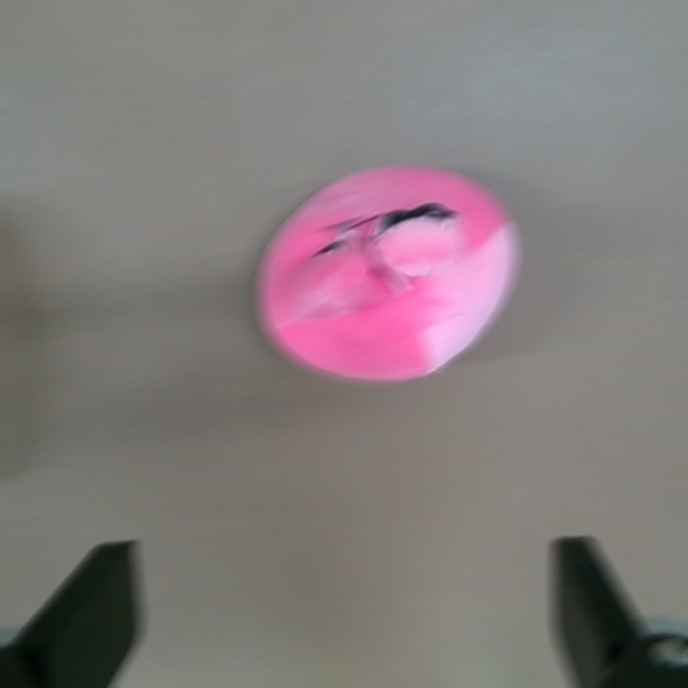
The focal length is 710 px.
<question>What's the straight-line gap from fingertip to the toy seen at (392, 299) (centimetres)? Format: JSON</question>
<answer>{"answer_cm": 28.9}</answer>
